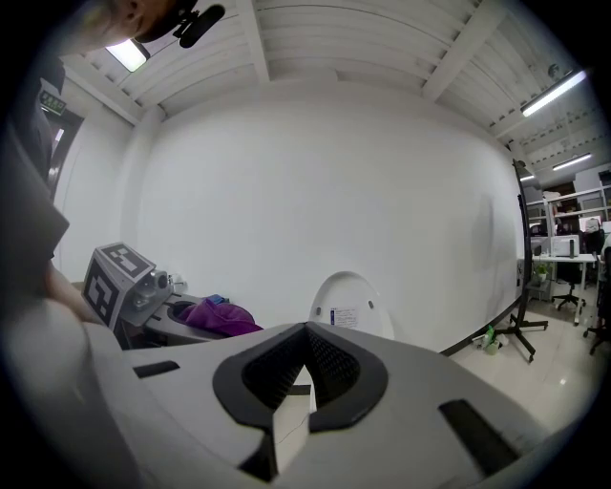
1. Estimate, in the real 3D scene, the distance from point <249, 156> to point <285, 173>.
approximately 279 millimetres
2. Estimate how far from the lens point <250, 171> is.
approximately 791 millimetres
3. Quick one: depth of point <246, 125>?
approximately 824 millimetres
